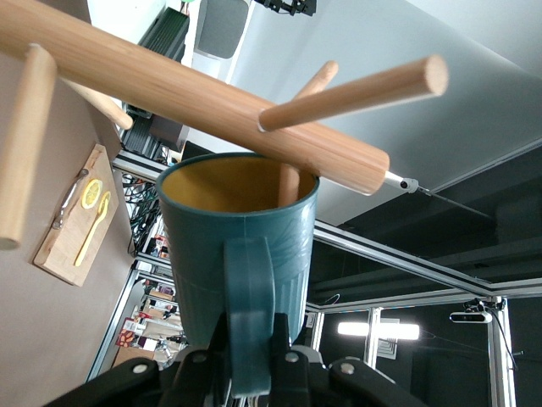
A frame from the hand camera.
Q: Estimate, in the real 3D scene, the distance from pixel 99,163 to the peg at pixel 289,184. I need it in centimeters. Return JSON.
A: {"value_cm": 59}
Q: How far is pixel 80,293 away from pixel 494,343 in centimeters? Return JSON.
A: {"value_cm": 120}
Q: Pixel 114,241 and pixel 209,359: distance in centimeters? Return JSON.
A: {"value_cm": 113}
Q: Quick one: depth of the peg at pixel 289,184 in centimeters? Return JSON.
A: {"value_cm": 17}
